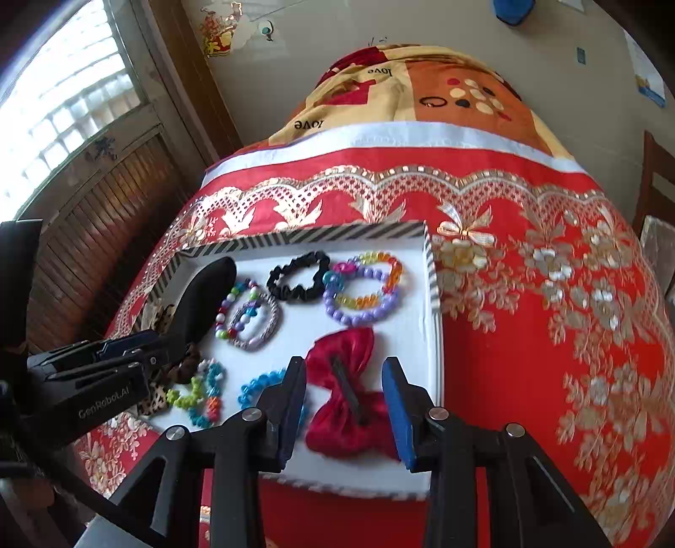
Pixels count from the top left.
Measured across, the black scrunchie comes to 0.063 m.
